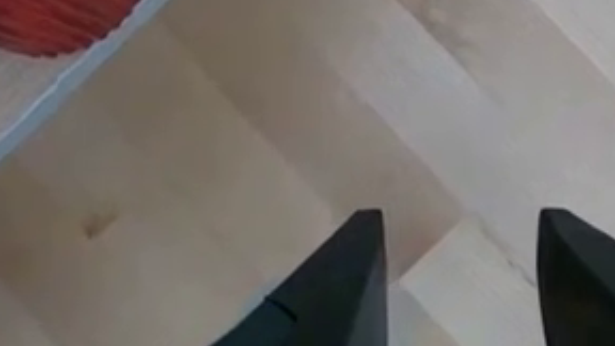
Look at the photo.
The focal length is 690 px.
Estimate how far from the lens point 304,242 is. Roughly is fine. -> Approximately 345 mm
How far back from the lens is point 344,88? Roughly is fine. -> Approximately 341 mm
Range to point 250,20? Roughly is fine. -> Approximately 347 mm
